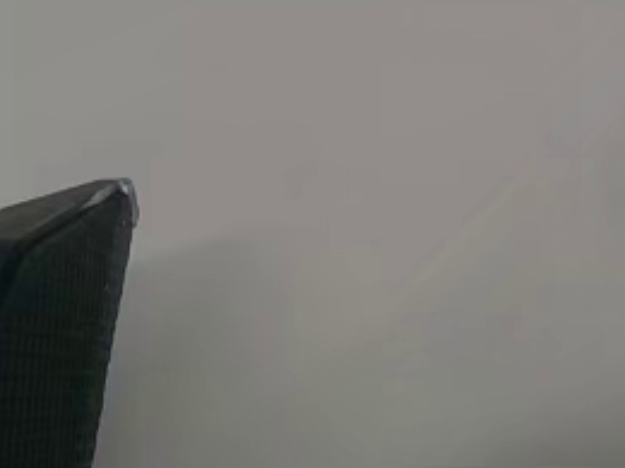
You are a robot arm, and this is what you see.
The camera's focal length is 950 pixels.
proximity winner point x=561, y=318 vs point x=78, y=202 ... point x=78, y=202
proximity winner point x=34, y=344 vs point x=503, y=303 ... point x=34, y=344
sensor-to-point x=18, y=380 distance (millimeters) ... 76
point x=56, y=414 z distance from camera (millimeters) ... 83
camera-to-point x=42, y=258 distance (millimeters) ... 80
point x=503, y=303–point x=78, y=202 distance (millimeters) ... 59
